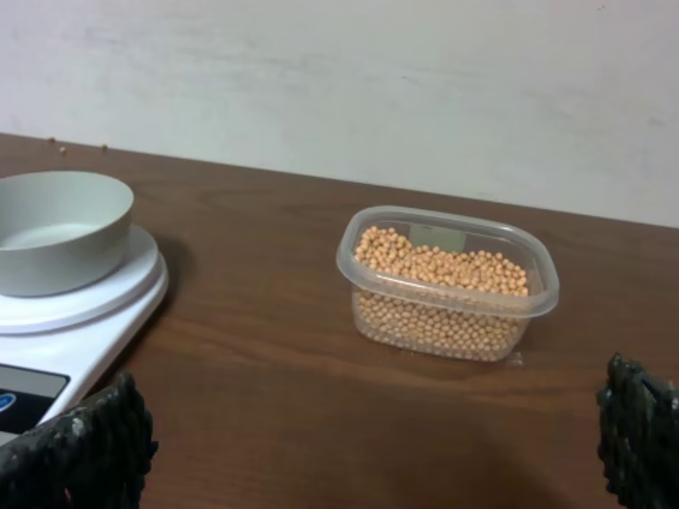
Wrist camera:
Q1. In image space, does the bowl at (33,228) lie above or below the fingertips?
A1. Above.

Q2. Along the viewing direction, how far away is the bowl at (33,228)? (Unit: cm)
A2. About 36.0 centimetres.

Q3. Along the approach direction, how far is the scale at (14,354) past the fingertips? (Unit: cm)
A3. About 15.7 centimetres.

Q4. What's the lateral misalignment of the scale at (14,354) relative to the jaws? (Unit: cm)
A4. Left: 21.8 centimetres.

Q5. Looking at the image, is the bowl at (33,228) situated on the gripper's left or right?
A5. Left.

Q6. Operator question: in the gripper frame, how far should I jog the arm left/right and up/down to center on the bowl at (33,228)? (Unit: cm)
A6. Left: 26.3 centimetres, then down: 6.1 centimetres.

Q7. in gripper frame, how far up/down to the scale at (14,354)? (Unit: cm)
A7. Down: 10.4 centimetres.

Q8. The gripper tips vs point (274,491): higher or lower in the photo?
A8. Higher.

